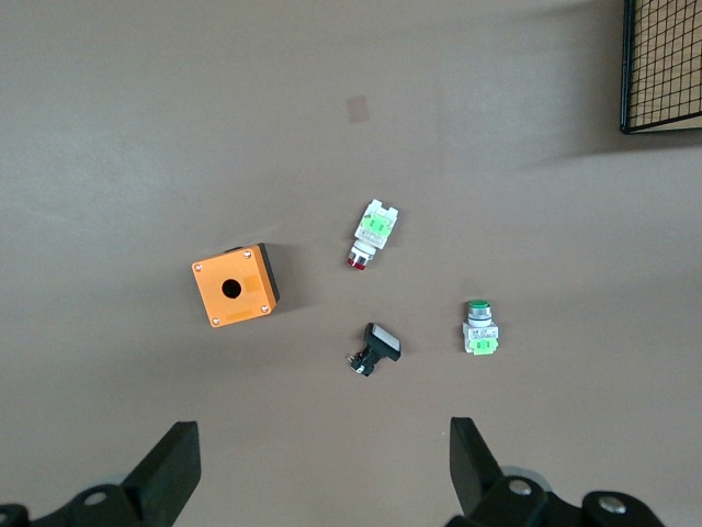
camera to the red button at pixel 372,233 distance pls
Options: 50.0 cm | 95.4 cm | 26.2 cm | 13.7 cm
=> 50.0 cm
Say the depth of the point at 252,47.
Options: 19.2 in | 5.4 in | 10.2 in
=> 19.2 in
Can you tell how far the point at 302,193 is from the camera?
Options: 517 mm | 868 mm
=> 517 mm
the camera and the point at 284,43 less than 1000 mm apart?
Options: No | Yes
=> Yes
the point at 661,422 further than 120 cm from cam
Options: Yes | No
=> No
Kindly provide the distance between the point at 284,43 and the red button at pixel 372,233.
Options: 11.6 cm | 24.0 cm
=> 24.0 cm
